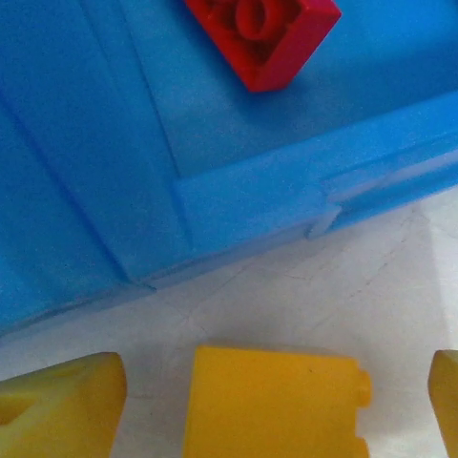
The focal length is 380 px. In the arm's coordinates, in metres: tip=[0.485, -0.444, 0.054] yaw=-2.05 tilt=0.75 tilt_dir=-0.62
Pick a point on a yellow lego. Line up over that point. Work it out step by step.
Yellow lego: pixel (268, 405)
Spot straight below the gripper: (276, 372)
Offset right in the image ≈ -0.002 m
Offset up in the image ≈ -0.007 m
Image right, in the arm's axes = (cos(yaw), sin(yaw)) = (cos(-2.05), sin(-2.05)) = (-0.461, -0.887)
Image up, in the arm's axes = (-sin(yaw), cos(yaw)) = (0.887, -0.461)
Move = offset right · image right + offset up · image up = -0.002 · (-0.461, -0.887) + (-0.007) · (0.887, -0.461) = (-0.005, 0.005) m
Target = tip + move = (0.485, -0.444) + (-0.005, 0.005) = (0.480, -0.439) m
Length of the move = √((-0.005)² + 0.005²) = 0.007 m
Already lined up (within 0.02 m)? 0.007 < 0.02, so yes
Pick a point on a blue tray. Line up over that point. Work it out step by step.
Blue tray: pixel (260, 200)
Spot straight below the gripper: (276, 372)
Offset right in the image ≈ -0.006 m
Offset up in the image ≈ 0.032 m
Image right, in the arm's axes = (cos(yaw), sin(yaw)) = (cos(-2.05), sin(-2.05)) = (-0.461, -0.887)
Image up, in the arm's axes = (-sin(yaw), cos(yaw)) = (0.887, -0.461)
Move = offset right · image right + offset up · image up = -0.006 · (-0.461, -0.887) + 0.032 · (0.887, -0.461) = (0.031, -0.009) m
Target = tip + move = (0.485, -0.444) + (0.031, -0.009) = (0.516, -0.453) m
Length of the move = √(0.031² + (-0.009)²) = 0.032 m
Already lined up (within 0.02 m)? 0.032 ≥ 0.02, so no
